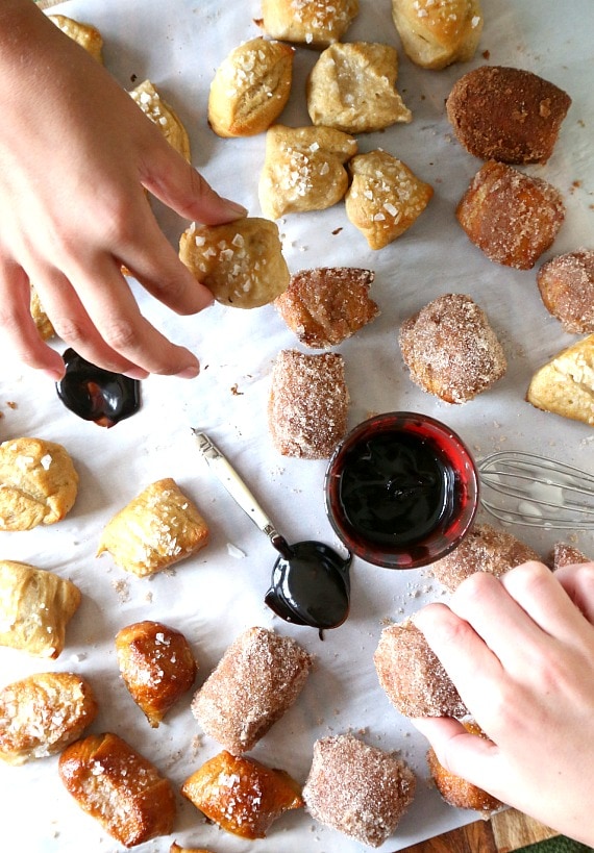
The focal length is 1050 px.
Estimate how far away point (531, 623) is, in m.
0.388
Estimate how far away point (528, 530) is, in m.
0.494
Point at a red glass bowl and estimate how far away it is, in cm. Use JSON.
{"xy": [401, 491], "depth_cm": 46.3}
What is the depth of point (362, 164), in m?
0.481
